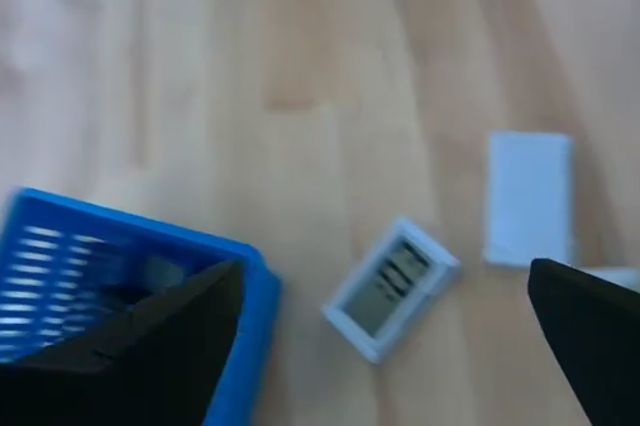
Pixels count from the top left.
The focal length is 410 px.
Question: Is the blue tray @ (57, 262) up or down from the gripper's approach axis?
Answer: Down

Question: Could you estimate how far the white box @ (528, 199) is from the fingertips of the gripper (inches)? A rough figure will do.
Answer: 4 inches

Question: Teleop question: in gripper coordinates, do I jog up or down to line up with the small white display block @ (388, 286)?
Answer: Down

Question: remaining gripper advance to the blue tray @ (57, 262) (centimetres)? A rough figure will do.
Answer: 11 centimetres

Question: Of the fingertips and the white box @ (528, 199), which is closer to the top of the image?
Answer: The white box @ (528, 199)

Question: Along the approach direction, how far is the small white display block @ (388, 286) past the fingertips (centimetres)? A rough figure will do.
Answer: 7 centimetres

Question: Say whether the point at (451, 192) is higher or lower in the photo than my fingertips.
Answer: Higher

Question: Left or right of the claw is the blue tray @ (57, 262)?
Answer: Left

